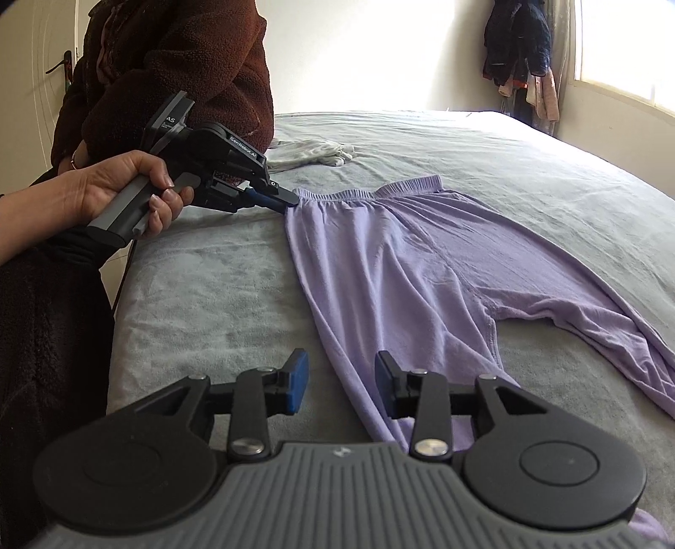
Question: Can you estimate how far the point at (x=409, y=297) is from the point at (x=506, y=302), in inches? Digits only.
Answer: 3.3

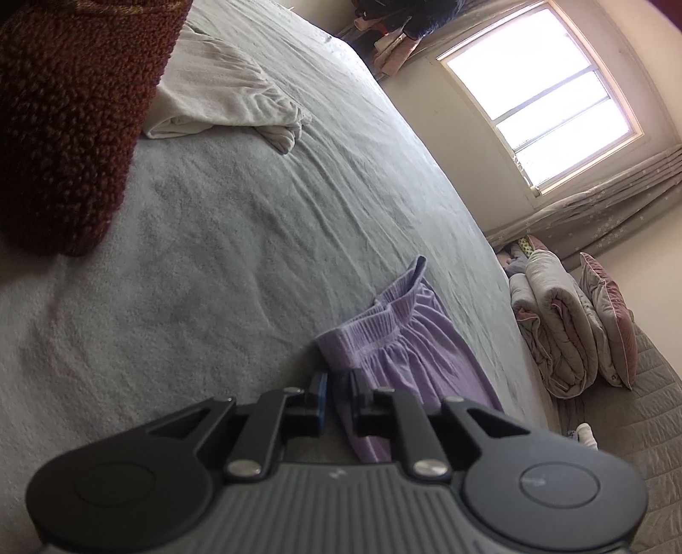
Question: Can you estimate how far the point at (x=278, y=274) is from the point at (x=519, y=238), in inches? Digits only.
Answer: 97.1

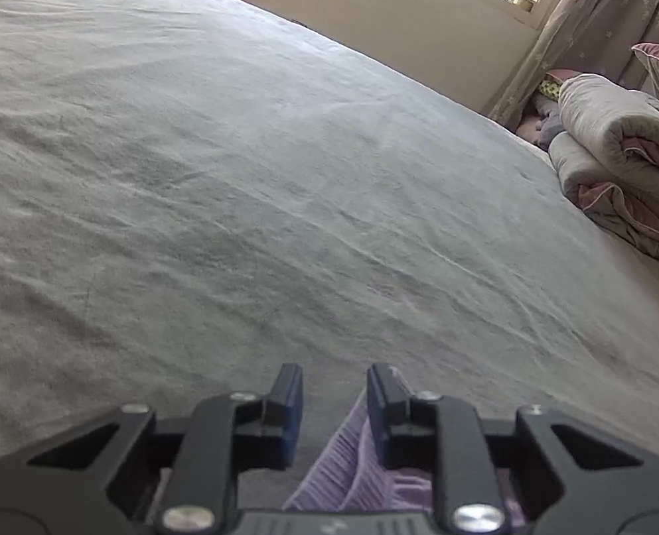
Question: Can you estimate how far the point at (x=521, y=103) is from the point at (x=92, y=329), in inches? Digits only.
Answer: 90.8

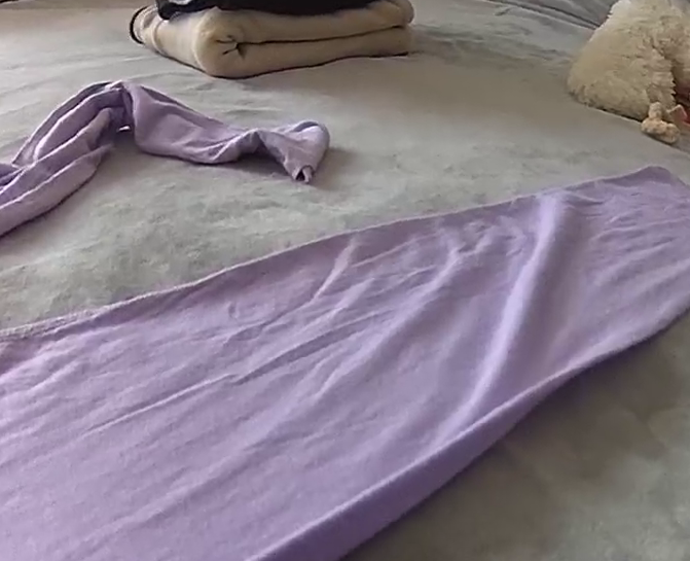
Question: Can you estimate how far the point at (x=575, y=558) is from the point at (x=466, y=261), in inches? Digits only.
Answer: 5.9

